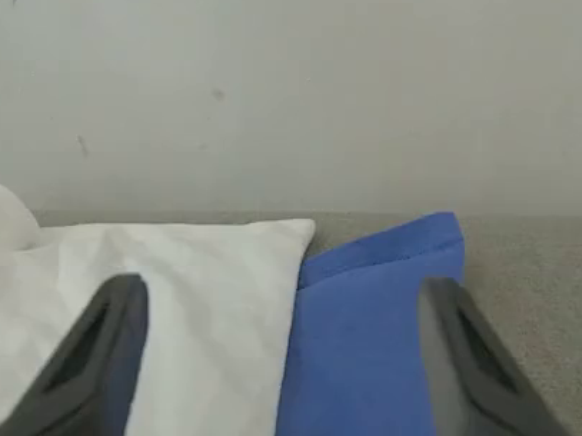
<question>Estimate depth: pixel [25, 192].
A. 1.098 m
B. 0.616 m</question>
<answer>B</answer>
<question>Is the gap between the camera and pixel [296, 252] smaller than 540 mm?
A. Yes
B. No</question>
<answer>A</answer>
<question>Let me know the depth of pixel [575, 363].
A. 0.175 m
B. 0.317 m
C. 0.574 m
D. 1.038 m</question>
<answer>B</answer>
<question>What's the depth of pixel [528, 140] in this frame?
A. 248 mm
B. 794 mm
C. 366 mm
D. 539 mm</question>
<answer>D</answer>
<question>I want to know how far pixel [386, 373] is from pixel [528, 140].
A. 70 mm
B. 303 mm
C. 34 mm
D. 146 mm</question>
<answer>B</answer>
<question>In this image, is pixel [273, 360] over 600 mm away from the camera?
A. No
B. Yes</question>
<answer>A</answer>
